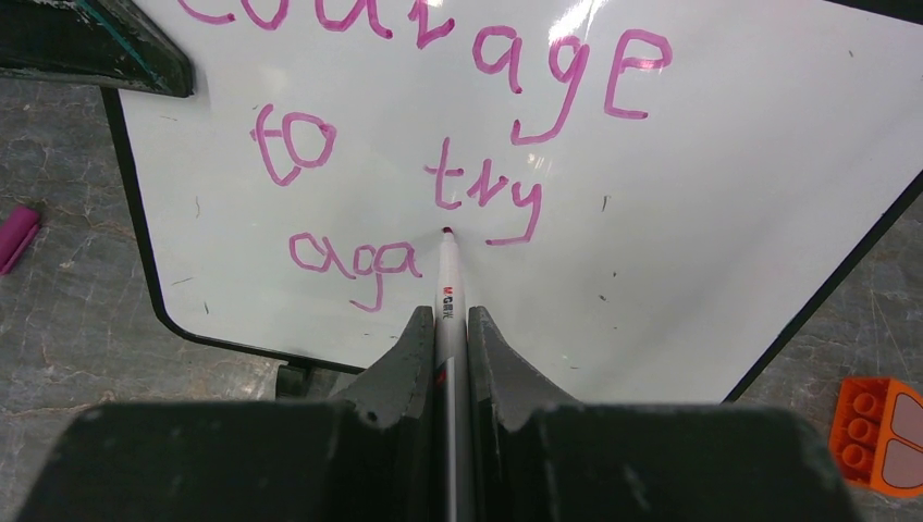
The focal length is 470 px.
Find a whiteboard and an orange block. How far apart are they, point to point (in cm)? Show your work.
Whiteboard: pixel (706, 158), depth ≈ 16.8 cm
Orange block: pixel (876, 432), depth ≈ 26.7 cm
Difference across the image ≈ 20.2 cm
Depth difference = 26.7 − 16.8 = 9.9 cm
Distance = √(difference across the image² + depth difference²) = √(20.2² + 9.9²) = 22.5 cm
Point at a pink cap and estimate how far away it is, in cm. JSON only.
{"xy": [24, 223], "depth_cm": 26.2}
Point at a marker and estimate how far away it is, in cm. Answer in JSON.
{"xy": [453, 399], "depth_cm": 10.2}
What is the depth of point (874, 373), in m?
0.300
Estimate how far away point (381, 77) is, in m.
0.162
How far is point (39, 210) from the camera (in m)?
0.272
